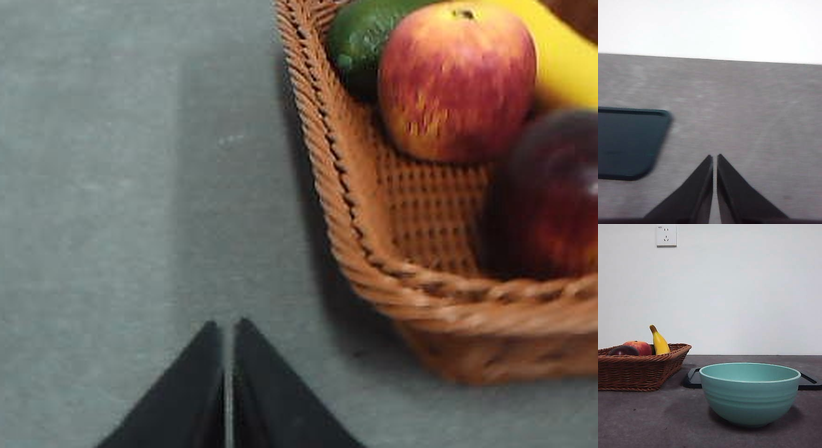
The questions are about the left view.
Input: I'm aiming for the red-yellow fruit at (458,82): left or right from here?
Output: right
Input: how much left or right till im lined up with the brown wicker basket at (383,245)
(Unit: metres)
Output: right by 0.046 metres
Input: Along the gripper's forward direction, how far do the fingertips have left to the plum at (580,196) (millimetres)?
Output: 123 millimetres
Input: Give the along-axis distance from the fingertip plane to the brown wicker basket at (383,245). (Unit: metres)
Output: 0.103 metres
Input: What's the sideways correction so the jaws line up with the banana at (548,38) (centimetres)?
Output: right by 15.4 centimetres
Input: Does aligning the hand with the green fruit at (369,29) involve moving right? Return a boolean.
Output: true
